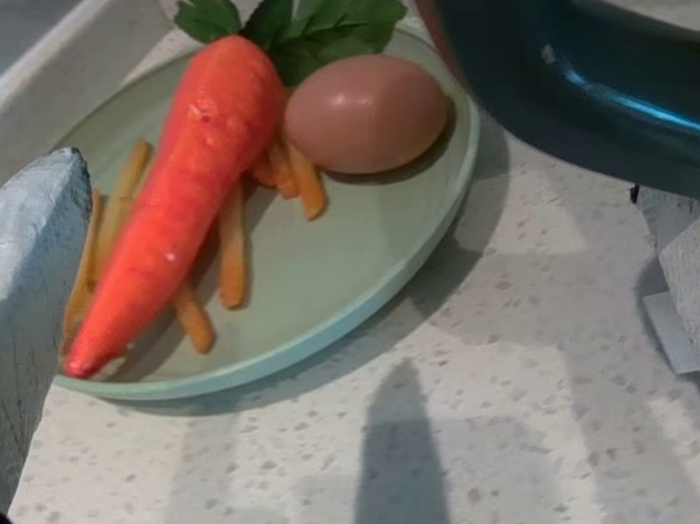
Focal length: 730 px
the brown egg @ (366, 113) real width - 0.045 m.
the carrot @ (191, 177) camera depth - 0.265 m.
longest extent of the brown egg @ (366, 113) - 0.063 m.
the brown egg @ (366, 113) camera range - 0.265 m.
